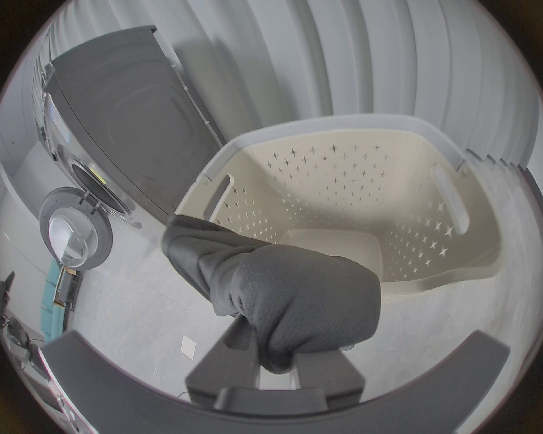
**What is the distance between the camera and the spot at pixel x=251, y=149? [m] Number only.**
0.293

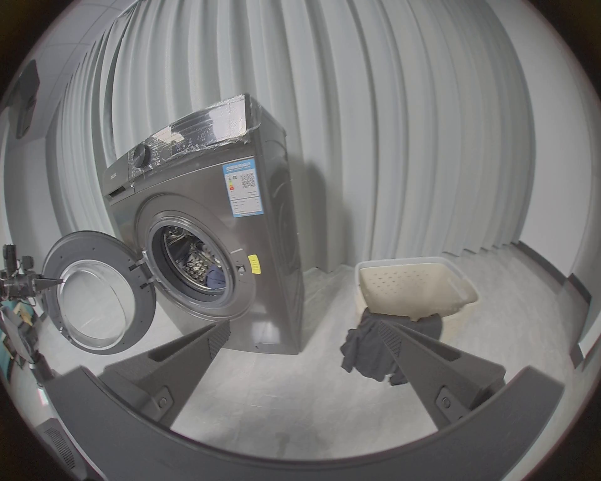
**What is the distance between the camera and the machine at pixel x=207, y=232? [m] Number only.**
0.367

